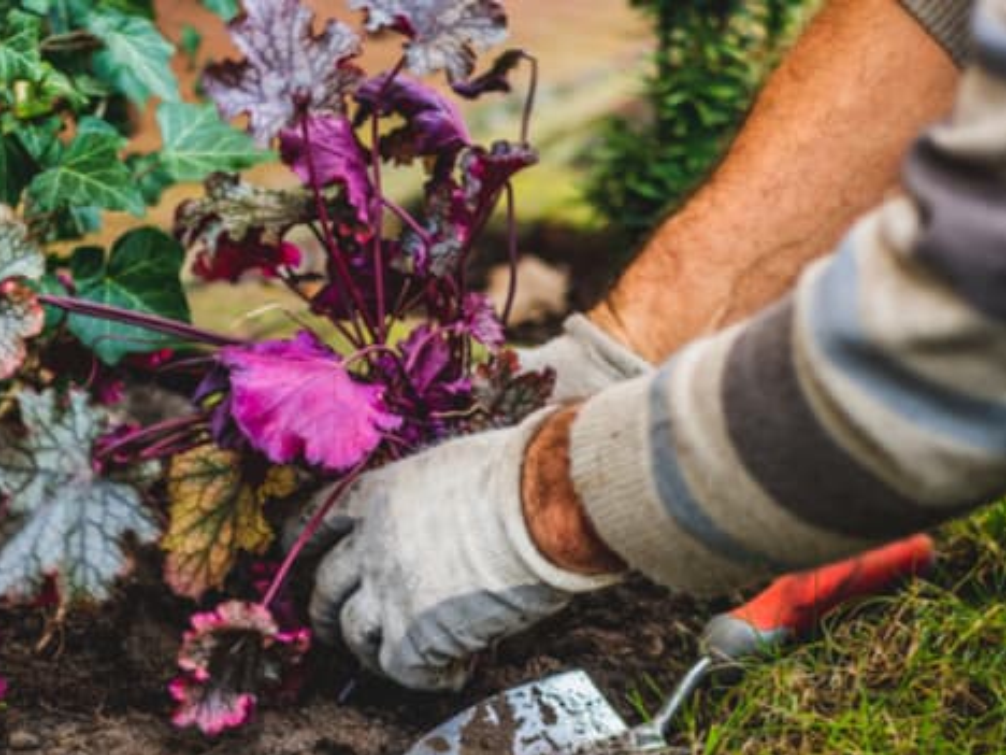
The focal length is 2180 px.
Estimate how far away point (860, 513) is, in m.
0.806
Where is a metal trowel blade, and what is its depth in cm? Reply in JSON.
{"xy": [510, 745], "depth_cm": 97.2}
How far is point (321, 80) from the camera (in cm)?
96.7
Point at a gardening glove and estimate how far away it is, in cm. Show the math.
Location: (437, 560)
Edges: (329, 642), (551, 411)
Span in pixels = √((551 - 329)² + (642 - 411)²) = 320 px
Real span ≈ 14.2 cm
Depth = focal length × real span / span in pixels = 2180 × 14.2 / 320 = 96.7 cm
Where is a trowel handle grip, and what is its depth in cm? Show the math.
Location: (811, 599)
Edges: (703, 648), (933, 540)
Span in pixels = √((933 - 703)² + (648 - 540)²) = 254 px
Real span ≈ 12.0 cm
Depth = focal length × real span / span in pixels = 2180 × 12.0 / 254 = 103.0 cm
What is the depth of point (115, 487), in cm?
95.7
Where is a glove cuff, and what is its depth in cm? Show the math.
Location: (521, 523)
Edges: (508, 437), (562, 590)
Span in pixels = √((562 - 508)² + (590 - 437)²) = 162 px
Real span ≈ 7.0 cm
Depth = focal length × real span / span in pixels = 2180 × 7.0 / 162 = 94.2 cm
